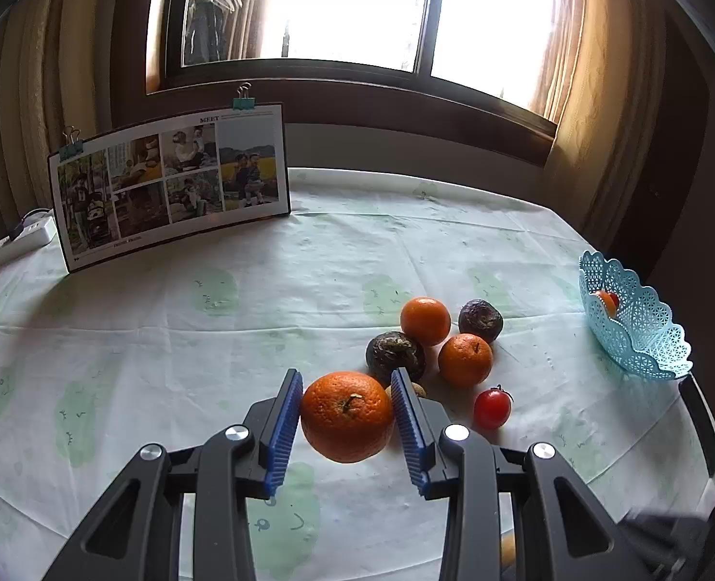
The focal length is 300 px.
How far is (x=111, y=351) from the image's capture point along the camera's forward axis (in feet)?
0.557

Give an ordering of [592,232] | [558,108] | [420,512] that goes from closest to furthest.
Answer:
[420,512] → [558,108] → [592,232]

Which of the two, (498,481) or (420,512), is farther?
(420,512)

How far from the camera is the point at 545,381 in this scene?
21.0 centimetres

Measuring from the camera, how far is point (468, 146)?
2.387 feet

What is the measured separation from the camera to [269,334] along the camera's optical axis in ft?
0.700

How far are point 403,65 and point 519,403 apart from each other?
2.918 ft

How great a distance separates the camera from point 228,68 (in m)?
0.564

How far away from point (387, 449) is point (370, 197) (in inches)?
13.90

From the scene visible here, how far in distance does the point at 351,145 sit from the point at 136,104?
0.572 m

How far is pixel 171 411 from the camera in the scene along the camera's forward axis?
0.150 m

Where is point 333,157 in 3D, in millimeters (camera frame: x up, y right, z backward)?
(332, -57, -688)

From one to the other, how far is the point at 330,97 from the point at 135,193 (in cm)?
52.7

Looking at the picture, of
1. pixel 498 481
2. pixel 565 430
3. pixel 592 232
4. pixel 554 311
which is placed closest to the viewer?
pixel 498 481

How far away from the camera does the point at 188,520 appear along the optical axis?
105 millimetres

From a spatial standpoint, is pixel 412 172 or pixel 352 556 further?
pixel 412 172

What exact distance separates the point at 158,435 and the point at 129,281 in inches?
6.77

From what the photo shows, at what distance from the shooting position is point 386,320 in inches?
9.54

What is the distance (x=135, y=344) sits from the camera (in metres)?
0.181

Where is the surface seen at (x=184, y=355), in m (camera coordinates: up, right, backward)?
(-0.046, -0.124, -0.184)

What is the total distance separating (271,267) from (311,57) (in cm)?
72.3

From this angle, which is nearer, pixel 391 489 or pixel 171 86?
pixel 391 489

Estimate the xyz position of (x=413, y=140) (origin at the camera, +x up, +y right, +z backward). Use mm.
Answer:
(391, 147, -696)
